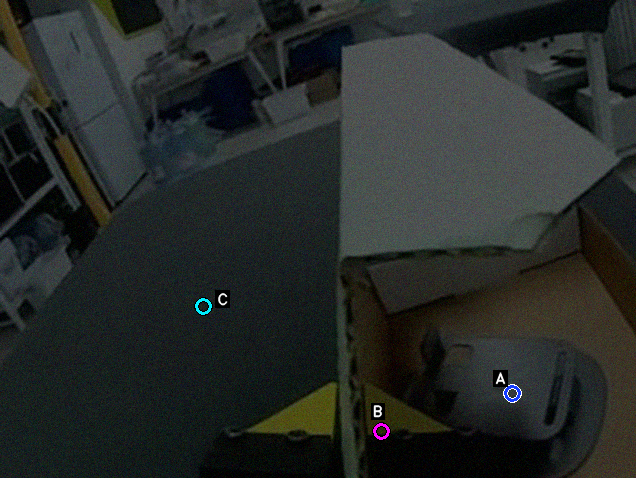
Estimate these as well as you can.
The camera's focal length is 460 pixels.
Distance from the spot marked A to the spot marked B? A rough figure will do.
0.11 m
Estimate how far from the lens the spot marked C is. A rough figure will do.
0.38 m
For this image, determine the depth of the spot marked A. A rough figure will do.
0.17 m
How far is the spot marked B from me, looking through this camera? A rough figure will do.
0.09 m
